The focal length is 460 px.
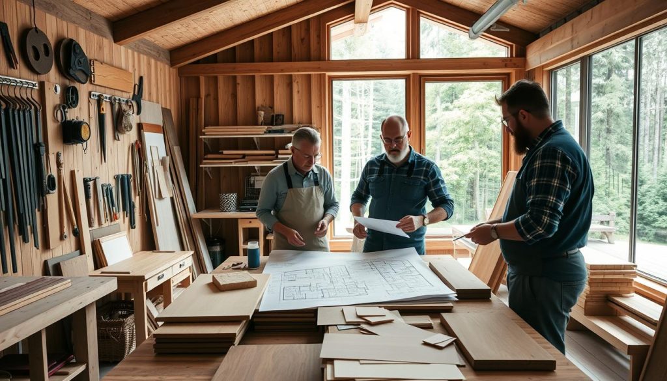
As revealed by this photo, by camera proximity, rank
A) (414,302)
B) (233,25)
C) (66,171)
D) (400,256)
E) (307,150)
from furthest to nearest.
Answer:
(233,25) > (66,171) > (307,150) > (400,256) > (414,302)

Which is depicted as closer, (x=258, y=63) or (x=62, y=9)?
(x=62, y=9)

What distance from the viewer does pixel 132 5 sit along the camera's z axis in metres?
4.01

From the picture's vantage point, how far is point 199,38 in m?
5.37

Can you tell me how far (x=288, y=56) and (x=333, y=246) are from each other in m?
2.48

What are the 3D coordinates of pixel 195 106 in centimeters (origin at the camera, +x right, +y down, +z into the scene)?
(-174, -106, 578)

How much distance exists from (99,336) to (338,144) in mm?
3494

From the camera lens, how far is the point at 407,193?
282cm

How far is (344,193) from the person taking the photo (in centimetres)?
600

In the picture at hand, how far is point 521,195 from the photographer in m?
1.92

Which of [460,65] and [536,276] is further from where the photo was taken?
[460,65]

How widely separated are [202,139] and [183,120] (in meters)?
0.39

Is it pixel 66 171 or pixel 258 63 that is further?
pixel 258 63

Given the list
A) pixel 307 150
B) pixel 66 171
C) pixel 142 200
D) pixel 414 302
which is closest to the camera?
pixel 414 302

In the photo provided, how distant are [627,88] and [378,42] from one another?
2.89m

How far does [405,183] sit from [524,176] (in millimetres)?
999

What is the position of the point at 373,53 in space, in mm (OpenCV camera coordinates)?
(508, -1741, 5789)

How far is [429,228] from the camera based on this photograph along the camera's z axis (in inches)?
238

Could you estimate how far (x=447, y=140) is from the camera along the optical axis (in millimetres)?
5875

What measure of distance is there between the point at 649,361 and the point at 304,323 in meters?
1.47

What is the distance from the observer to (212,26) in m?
5.09

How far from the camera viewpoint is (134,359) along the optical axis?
4.57 ft

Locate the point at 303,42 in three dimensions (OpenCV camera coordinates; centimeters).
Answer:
(-37, -187, 575)
